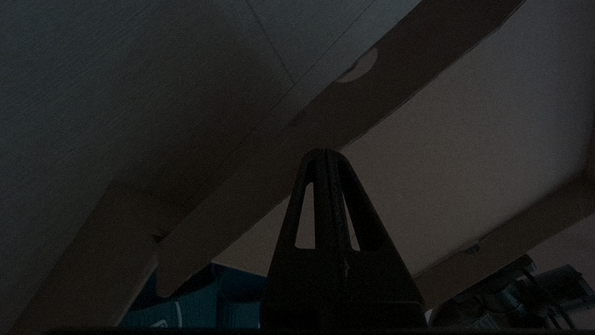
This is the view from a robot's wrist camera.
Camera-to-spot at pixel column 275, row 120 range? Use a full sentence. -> From the lens, the spot at pixel column 275, row 120 is about 0.339m away.
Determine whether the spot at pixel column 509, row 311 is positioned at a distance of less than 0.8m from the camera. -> yes
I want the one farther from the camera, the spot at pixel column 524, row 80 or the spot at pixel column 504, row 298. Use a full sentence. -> Of the spot at pixel column 524, row 80 and the spot at pixel column 504, row 298, the one sitting further away is the spot at pixel column 504, row 298.
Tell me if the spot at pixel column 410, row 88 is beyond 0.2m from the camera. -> no
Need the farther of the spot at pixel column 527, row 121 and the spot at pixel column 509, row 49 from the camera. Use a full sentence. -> Of the spot at pixel column 527, row 121 and the spot at pixel column 509, row 49, the camera is farther from the spot at pixel column 527, row 121.
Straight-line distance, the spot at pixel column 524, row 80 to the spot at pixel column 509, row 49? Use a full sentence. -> The 3D distance between the spot at pixel column 524, row 80 and the spot at pixel column 509, row 49 comes to 0.041m.
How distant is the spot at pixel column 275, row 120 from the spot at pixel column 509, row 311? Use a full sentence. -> Going straight from the spot at pixel column 509, row 311 to the spot at pixel column 275, row 120 covers 0.403m.
